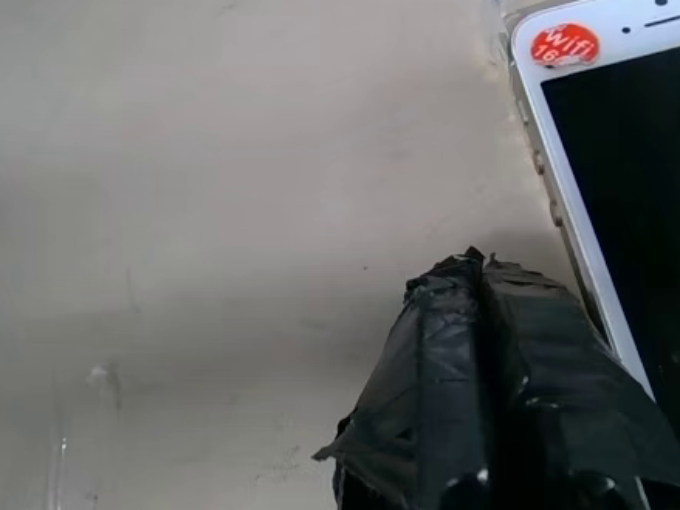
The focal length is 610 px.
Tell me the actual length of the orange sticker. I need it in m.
0.012 meters
